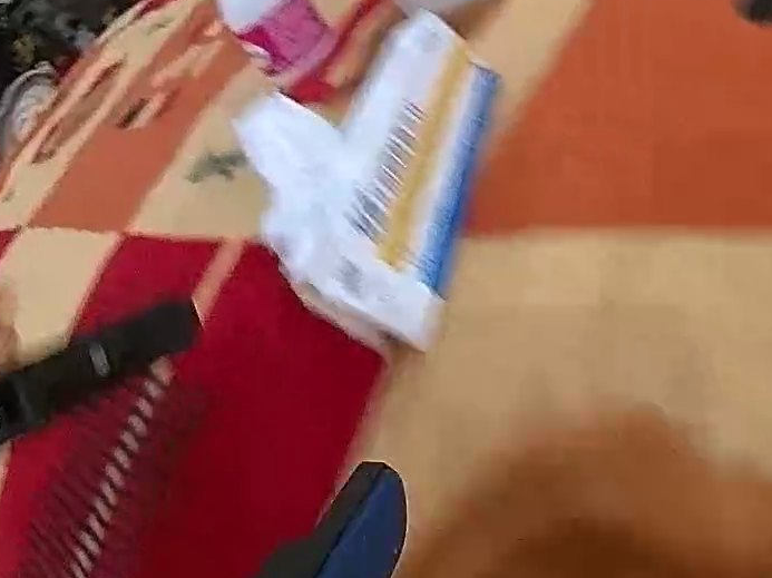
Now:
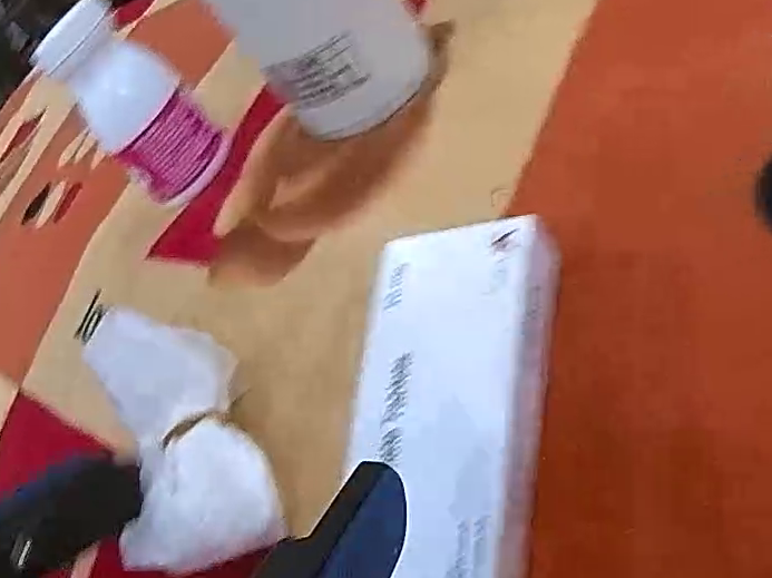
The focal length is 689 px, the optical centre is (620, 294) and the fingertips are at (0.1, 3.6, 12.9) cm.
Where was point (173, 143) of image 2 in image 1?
[292, 27]
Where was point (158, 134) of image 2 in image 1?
[281, 19]
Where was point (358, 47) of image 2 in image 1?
out of view
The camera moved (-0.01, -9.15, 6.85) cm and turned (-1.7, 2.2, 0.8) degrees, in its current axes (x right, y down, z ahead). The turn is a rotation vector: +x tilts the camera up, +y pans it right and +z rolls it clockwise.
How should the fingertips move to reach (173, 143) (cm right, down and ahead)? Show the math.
In image 1: (292, 27)
Lens distortion: too large to triangulate
Estimated depth: about 26.0 cm
Right of the camera: about -20.4 cm
Down from the camera: about -6.9 cm
From the fingertips = (right, down, depth) - fingertips = (-20.4, -6.9, 26.0) - (0.1, 3.6, 12.9) = (-20.5, -10.5, 13.1) cm
Would the fingertips close on that exact spot? no
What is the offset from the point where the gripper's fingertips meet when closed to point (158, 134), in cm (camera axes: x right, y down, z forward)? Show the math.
In image 1: (281, 19)
Lens distortion: too large to triangulate
Estimated depth: about 25.2 cm
Right of the camera: about -20.7 cm
Down from the camera: about -7.2 cm
From the fingertips = (right, down, depth) - fingertips = (-20.7, -7.2, 25.2) - (0.1, 3.6, 12.9) = (-20.8, -10.8, 12.3) cm
Would the fingertips close on that exact spot? no
